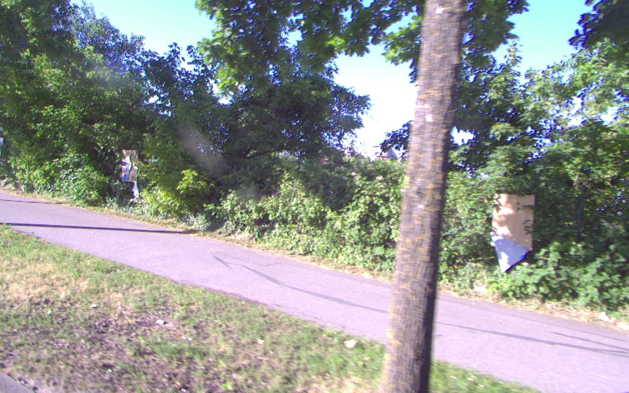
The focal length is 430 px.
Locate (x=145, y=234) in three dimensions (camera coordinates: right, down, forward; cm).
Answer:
(-369, 80, 918)

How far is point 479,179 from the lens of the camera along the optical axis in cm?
861

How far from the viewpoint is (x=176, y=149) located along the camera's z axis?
1046 cm

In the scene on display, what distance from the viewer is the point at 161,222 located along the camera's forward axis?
1083cm

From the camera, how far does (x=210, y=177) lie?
10.4 meters

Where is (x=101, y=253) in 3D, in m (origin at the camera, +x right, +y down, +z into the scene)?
(-3.60, 0.93, 7.09)

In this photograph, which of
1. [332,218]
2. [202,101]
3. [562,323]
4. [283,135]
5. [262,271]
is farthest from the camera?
[283,135]

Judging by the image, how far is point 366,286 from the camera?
6.97m

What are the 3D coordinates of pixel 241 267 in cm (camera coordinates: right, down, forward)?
(-125, 117, 722)

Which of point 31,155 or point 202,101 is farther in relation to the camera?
point 31,155

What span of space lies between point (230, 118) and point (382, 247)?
503 centimetres

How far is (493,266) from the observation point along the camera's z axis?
743 centimetres

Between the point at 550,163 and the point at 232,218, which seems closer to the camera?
the point at 550,163

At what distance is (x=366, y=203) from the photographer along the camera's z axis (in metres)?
8.21

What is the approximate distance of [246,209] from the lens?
9.81 m

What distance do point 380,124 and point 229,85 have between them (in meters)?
7.11

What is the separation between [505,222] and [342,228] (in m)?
2.81

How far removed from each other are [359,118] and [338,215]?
3.20m

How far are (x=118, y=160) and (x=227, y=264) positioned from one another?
6611mm

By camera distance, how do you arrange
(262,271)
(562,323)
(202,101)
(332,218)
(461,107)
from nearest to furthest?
(461,107) < (562,323) < (262,271) < (332,218) < (202,101)

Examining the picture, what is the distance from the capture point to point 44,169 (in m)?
12.6

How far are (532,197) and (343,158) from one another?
492 cm

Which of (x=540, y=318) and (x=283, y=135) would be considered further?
(x=283, y=135)
